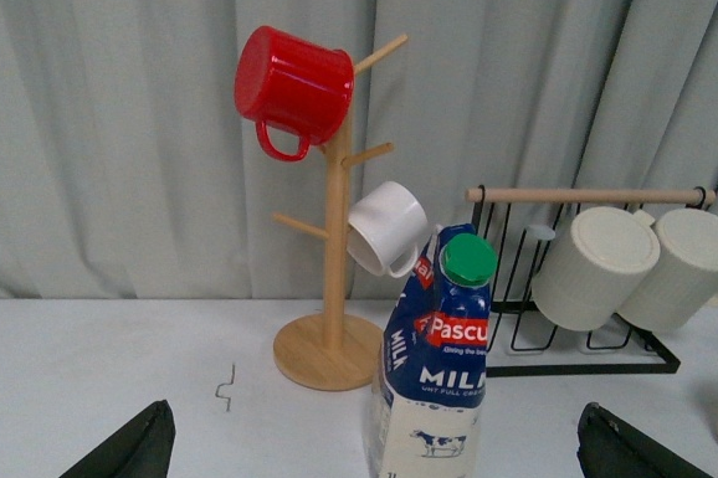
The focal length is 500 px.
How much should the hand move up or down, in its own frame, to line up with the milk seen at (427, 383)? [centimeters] Down by 12.6 cm
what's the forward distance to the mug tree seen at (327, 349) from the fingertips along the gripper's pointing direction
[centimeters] Roughly 35.0 cm
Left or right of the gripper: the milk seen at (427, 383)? Right
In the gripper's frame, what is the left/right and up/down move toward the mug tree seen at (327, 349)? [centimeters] Left by 0.2 cm and down by 23.5 cm
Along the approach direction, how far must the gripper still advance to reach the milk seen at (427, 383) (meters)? Roughly 0.161 m
